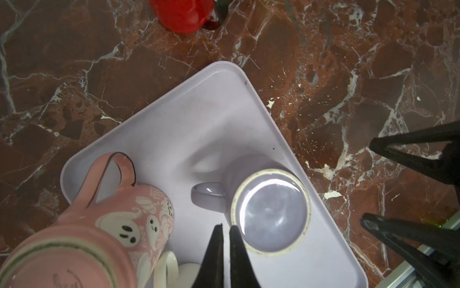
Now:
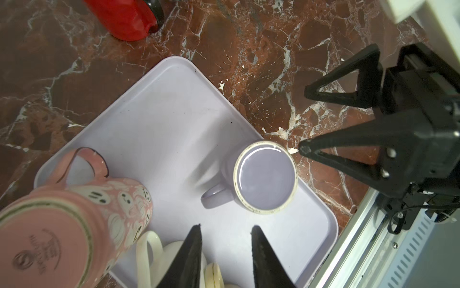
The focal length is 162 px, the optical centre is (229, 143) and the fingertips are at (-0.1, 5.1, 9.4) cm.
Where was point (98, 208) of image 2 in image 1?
[128, 253]
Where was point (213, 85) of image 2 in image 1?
[261, 102]
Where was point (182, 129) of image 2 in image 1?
[218, 145]
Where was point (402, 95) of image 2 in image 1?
out of view
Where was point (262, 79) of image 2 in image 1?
[318, 105]
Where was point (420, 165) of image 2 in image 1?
out of view
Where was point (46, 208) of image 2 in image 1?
[74, 251]
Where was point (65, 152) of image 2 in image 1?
[95, 147]
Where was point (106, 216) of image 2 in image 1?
[135, 262]
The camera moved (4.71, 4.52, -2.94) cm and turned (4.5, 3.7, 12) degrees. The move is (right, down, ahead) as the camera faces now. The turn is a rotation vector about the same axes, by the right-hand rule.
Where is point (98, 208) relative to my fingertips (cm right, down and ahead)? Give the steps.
In image 1: (128, 253)
Lens distortion: small
With the camera's turn undone = (128, 253) rotated by (-4.5, -3.7, -12) degrees = (135, 300)
Disparity in y = 300 − 208 = 92 px
Pixels from centre = 300 − 143 = 157 px
Depth = (focal length × move down − pixels from centre × move ahead) ÷ disparity = (162 × 4.52 − 157 × (-2.94)) ÷ 92 = (732.24 − (-461.58)) ÷ 92 = 1193.82 ÷ 92 = 13.0 cm
Right of the camera ≈ -10.5 cm
Down from the camera ≈ 4.8 cm
From the fingertips = (right, down, depth) − fingertips = (-10.5, 4.8, 13.0) − (-0.1, 5.1, 9.4) = (-10.4, -0.3, 3.6) cm
Is that point where the fingertips would close? no
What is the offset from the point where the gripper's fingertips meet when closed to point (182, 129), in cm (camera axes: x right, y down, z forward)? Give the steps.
In image 1: (218, 145)
Lens distortion: small
With the camera's turn undone = (218, 145) rotated by (-4.5, -3.7, -12) degrees = (209, 161)
Disparity in y = 161 − 129 = 32 px
Pixels from centre = 161 − 143 = 18 px
Depth = (focal length × move down − pixels from centre × move ahead) ÷ disparity = (162 × 4.52 − 18 × (-2.94)) ÷ 32 = (732.24 − (-52.92)) ÷ 32 = 785.16 ÷ 32 = 24.5 cm
Right of the camera = (x − centre x) × depth ÷ focal length = (182 − 229) × 24.5 ÷ 162 = -7.1 cm
Down from the camera = (y − centre y) × depth ÷ focal length = (129 − 143) × 24.5 ÷ 162 = -2.1 cm
From the fingertips = (right, down, depth) − fingertips = (-7.1, -2.1, 24.5) − (-0.1, 5.1, 9.4) = (-7.0, -7.2, 15.1) cm
Is that point where the fingertips would close? no
